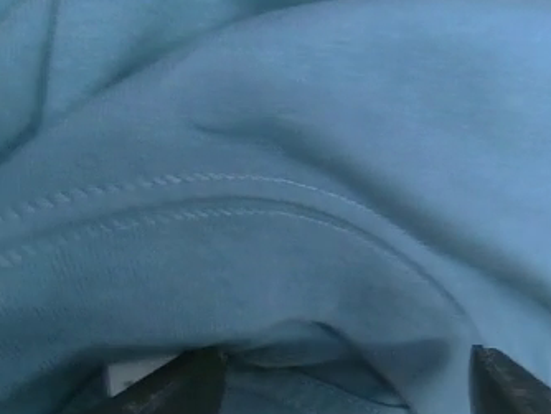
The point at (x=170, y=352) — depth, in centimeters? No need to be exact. roughly 13 cm
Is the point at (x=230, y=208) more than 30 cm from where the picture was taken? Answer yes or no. no
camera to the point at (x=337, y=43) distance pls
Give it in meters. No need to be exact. roughly 0.13 m
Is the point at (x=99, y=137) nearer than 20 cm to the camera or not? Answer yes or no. yes
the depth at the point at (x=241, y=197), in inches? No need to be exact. roughly 5 in
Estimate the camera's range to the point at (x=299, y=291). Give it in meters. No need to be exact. roughly 0.13 m
